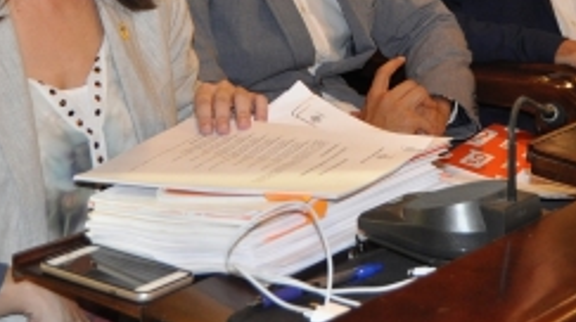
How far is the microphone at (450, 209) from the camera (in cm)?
134.5
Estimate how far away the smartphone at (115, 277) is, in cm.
139.8
